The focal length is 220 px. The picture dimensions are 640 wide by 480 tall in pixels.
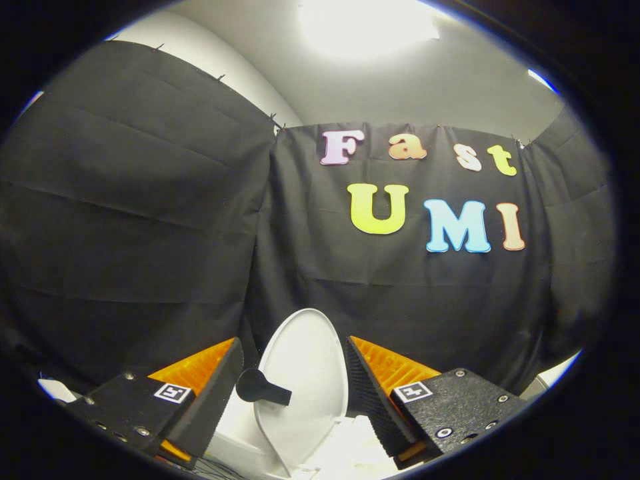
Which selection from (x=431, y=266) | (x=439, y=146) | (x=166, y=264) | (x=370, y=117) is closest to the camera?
(x=166, y=264)

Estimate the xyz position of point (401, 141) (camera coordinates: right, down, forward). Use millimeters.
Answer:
(540, -730, 1221)

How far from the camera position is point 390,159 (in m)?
1.198

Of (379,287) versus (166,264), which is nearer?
(166,264)

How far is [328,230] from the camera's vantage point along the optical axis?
3.774ft

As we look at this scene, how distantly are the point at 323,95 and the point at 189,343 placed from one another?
3.044 m

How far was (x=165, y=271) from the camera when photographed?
70.5cm

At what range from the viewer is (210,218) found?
3.068ft

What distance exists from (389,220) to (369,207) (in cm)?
13.5

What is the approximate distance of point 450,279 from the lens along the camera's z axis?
938 millimetres

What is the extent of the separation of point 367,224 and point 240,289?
30.28 inches

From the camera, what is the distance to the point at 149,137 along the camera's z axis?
0.612m

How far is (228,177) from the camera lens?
1.047m

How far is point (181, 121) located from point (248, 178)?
0.558 meters

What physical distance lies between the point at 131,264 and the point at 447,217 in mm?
1445

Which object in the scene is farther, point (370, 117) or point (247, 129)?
point (370, 117)

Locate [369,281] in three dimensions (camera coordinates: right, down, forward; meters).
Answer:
(0.243, 0.231, 1.037)

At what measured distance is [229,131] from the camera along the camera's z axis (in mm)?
1058

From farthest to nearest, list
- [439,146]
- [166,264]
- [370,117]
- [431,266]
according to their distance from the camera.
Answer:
[370,117] → [439,146] → [431,266] → [166,264]

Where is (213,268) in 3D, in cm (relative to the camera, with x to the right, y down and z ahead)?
(-49.7, 15.0, 92.5)

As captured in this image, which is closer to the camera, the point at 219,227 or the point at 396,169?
the point at 219,227

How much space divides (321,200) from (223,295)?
0.782 m

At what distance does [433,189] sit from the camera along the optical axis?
42.47 inches
